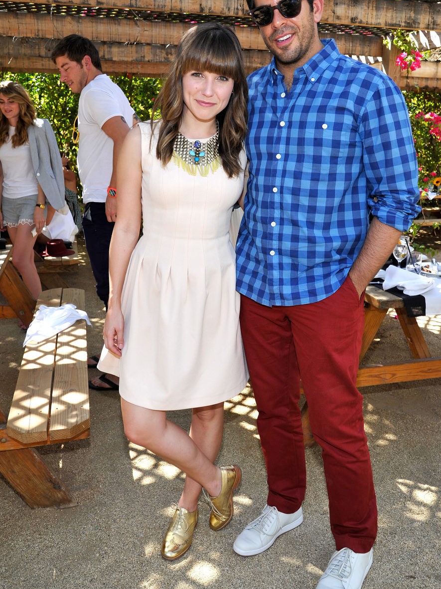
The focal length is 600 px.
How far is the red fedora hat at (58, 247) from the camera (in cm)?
666.8
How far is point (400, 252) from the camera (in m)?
4.094
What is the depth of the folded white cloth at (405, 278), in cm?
356.3
